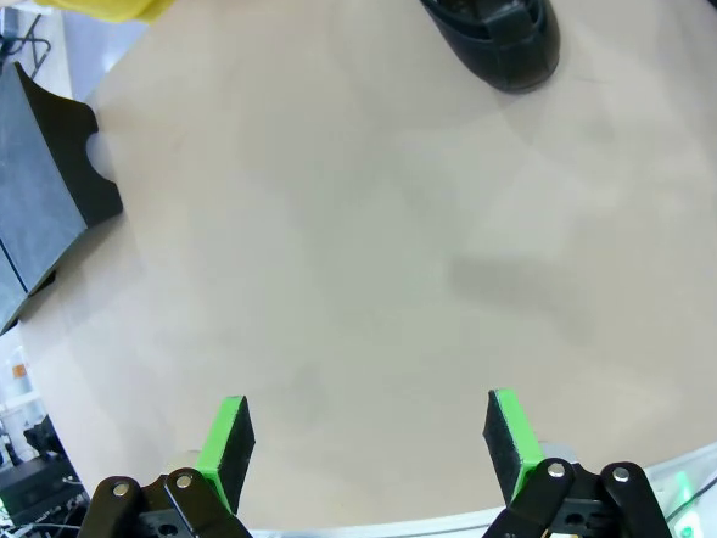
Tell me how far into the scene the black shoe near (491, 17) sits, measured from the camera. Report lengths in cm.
19.4 centimetres
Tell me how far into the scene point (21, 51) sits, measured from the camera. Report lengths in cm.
211.1 centimetres
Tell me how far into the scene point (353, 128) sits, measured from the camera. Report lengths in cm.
34.0 centimetres
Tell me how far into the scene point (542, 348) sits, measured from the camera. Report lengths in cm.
30.5 centimetres
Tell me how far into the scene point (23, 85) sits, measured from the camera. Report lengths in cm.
37.4 centimetres
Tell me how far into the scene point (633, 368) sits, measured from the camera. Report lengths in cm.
27.8 centimetres
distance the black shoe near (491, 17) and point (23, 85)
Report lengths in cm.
49.8 centimetres
